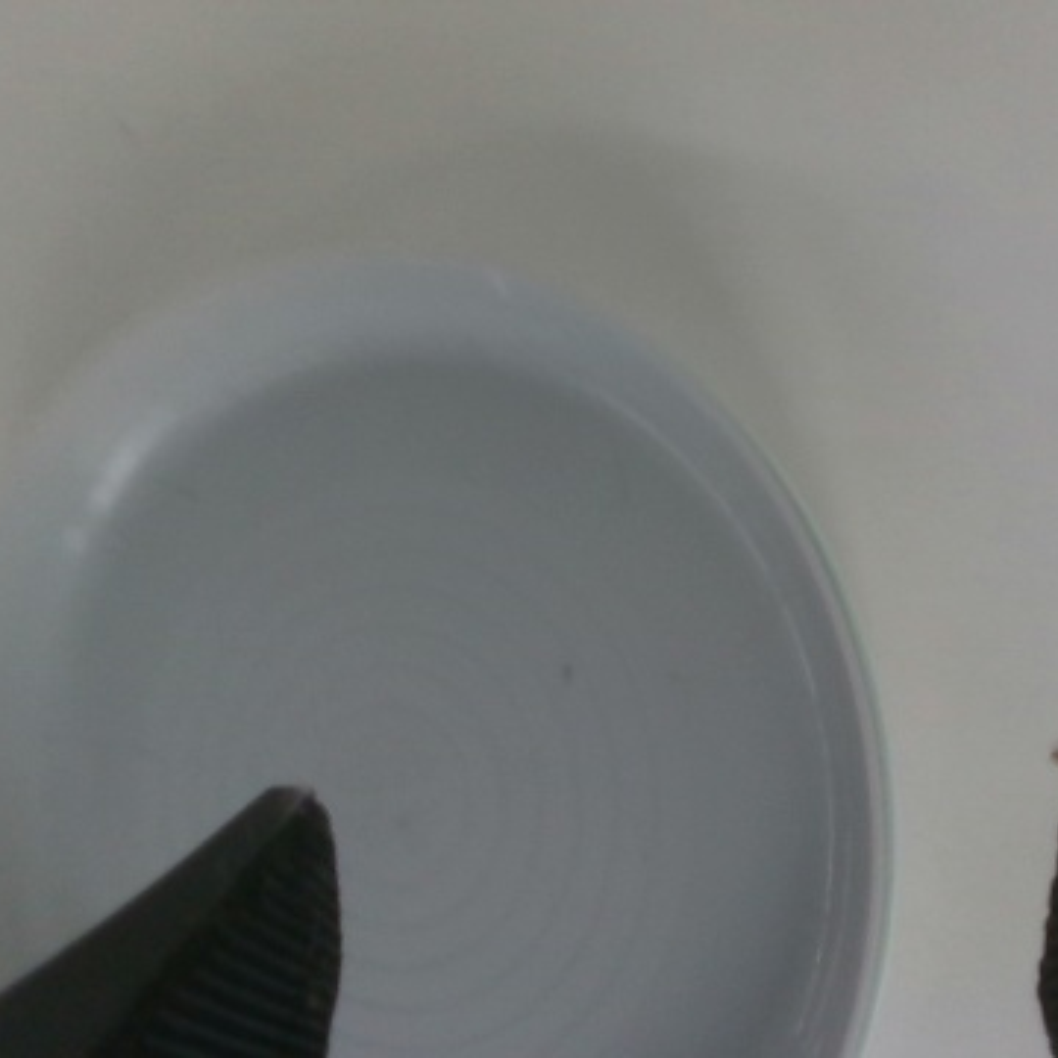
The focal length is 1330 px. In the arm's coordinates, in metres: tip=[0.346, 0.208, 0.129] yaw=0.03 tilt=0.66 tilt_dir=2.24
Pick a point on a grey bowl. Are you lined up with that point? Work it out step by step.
Grey bowl: at (398, 562)
Spot straight below the gripper: (950, 820)
Error right in the picture ≈ -0.095 m
Error up in the picture ≈ 0.044 m
Picture right, in the arm's axes = (cos(yaw), sin(yaw)) = (cos(0.03), sin(0.03)) = (1.000, 0.030)
Picture up, in the arm's axes = (-sin(yaw), cos(yaw)) = (-0.030, 1.000)
Move = error right * picture right + error up * picture up = -0.095 * (1.000, 0.030) + 0.044 * (-0.030, 1.000) = (-0.096, 0.041) m
New position = tip + move = (0.346, 0.208) + (-0.096, 0.041) = (0.250, 0.249) m
Length of the move = sqrt((-0.096)^2 + 0.041^2) = 0.104 m
Lined up (within 0.02 m)? 0.104 >= 0.02, so no
